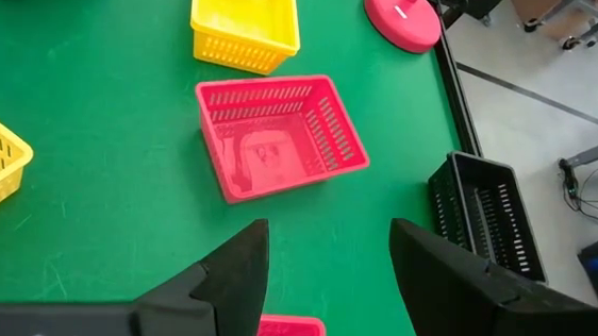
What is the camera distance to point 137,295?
26.4 cm

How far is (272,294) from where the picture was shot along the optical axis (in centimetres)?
31.1

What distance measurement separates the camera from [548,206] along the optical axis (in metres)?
2.045

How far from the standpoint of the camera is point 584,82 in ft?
10.114

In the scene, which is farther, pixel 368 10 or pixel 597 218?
pixel 597 218

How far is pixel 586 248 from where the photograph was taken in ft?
6.640

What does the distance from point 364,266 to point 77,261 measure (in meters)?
0.264

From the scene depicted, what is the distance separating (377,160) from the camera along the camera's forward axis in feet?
1.436

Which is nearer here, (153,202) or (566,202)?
(153,202)

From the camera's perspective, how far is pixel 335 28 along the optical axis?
514mm

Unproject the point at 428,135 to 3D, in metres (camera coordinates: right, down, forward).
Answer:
(0.188, -0.047, 0.503)

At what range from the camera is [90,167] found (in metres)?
0.287

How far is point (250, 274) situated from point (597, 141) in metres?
3.493

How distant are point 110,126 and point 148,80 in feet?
0.212

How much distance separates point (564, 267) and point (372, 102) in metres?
2.050

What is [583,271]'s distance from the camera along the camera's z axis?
6.343 feet

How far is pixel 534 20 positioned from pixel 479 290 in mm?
3752

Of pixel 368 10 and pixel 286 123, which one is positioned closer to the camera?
pixel 286 123

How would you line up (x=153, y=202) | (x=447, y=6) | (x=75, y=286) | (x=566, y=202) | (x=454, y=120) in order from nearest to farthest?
1. (x=75, y=286)
2. (x=153, y=202)
3. (x=454, y=120)
4. (x=447, y=6)
5. (x=566, y=202)

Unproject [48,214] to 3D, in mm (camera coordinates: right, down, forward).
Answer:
(-193, 36, 260)

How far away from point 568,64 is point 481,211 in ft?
11.662

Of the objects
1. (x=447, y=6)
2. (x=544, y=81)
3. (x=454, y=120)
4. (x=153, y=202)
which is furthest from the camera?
(x=544, y=81)

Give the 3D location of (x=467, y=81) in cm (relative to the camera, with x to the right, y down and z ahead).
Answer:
(108.5, -55.8, 222.5)
